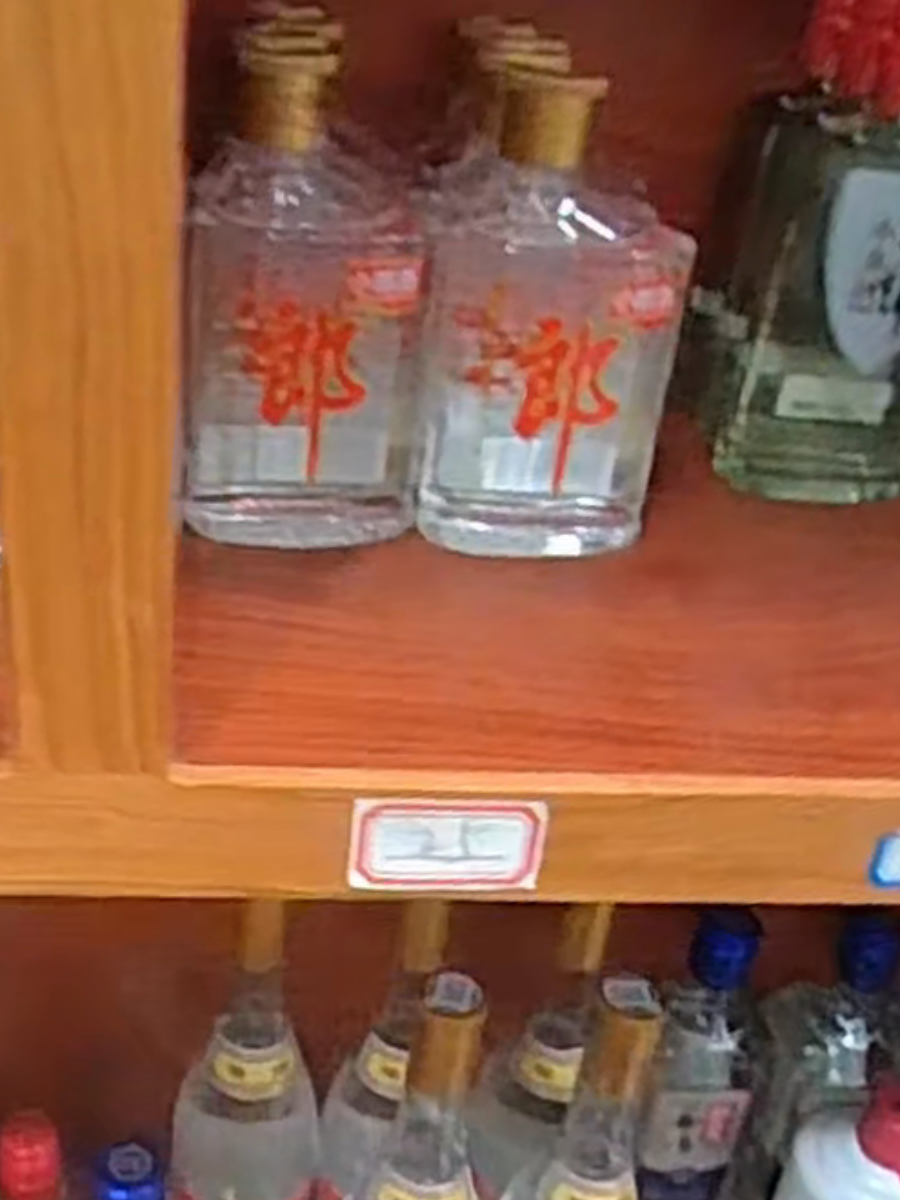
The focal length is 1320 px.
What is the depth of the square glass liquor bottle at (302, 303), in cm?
36.1
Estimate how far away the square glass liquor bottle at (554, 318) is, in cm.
36.9
